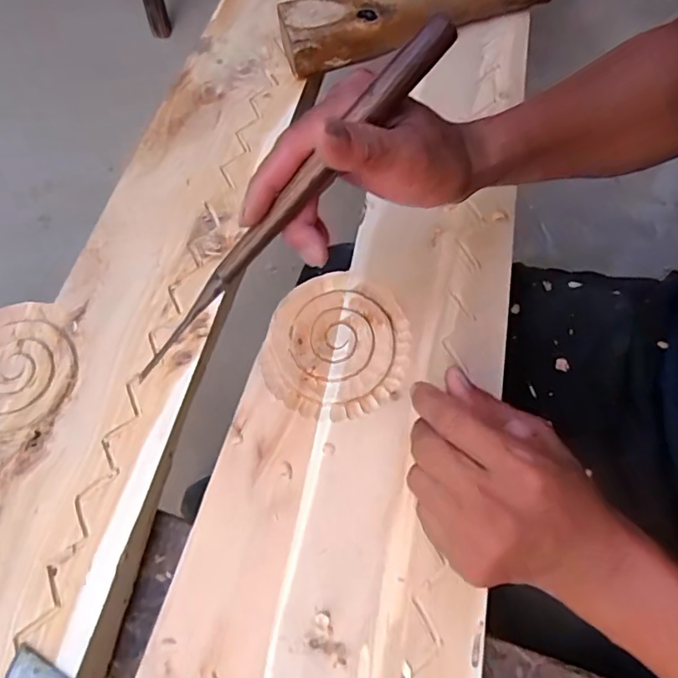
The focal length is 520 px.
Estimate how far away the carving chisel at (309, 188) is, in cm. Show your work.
Endpoints: (451, 23), (140, 376)
True span ≈ 25.3 cm
Apparent span = √((451 - 140)² + (376 - 23)²) = 470 px
Depth = focal length × true span / apparent span = 520 × 25.3 / 470 = 28.0 cm
